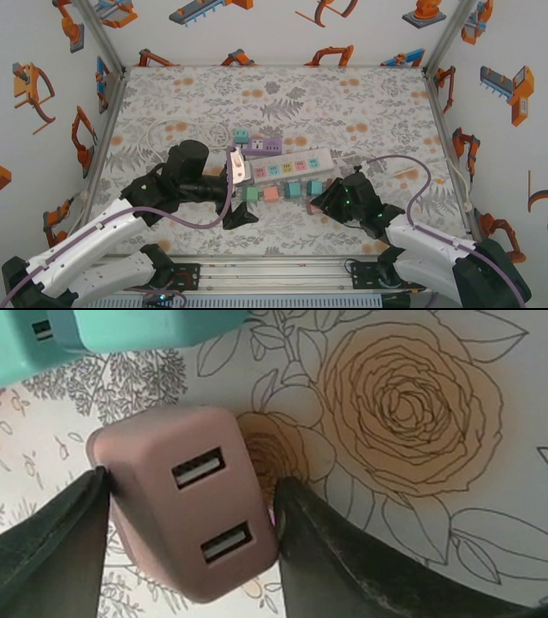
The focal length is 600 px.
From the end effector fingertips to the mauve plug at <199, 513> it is 2 centimeters.
